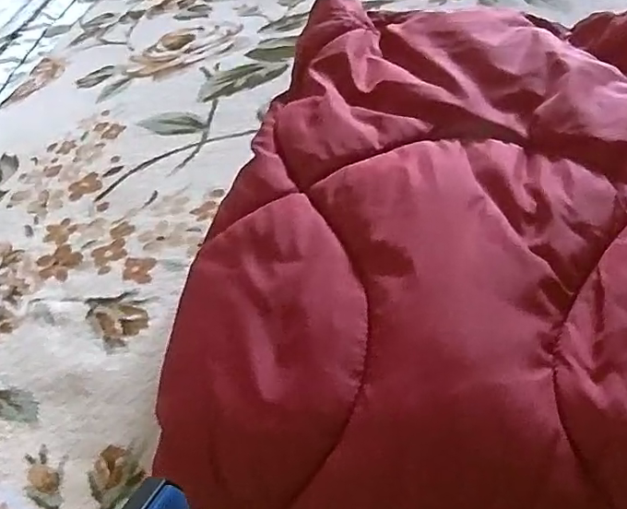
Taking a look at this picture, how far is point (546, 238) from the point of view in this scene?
0.226m

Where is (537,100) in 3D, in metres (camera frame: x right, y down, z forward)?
(0.118, -0.086, 0.290)

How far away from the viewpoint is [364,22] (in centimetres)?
37.6

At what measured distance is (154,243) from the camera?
1.559ft

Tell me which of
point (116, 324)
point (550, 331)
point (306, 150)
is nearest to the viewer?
point (550, 331)

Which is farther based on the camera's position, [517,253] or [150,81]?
[150,81]

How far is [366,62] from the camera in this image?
1.128ft

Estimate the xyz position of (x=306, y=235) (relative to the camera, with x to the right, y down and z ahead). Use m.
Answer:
(-0.003, -0.008, 0.260)

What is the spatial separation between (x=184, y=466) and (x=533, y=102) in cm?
25.0

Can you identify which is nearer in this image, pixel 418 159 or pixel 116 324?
pixel 418 159

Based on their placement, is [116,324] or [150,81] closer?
[116,324]

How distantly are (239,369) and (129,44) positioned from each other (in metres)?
0.714

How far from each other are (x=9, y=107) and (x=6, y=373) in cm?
55.9

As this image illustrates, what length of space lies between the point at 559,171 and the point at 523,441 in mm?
133

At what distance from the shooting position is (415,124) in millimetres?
297

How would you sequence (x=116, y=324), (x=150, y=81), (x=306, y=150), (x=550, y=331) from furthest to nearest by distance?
(x=150, y=81) > (x=116, y=324) > (x=306, y=150) > (x=550, y=331)

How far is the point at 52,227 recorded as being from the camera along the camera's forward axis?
54.8 centimetres

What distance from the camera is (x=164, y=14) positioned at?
2.739ft

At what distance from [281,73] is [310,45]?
0.244 meters

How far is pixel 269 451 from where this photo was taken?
8.33 inches

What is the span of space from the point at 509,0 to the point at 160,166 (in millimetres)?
425

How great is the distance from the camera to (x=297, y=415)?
0.694 feet

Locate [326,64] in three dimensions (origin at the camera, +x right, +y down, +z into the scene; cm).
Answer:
(0.5, -11.8, 34.7)
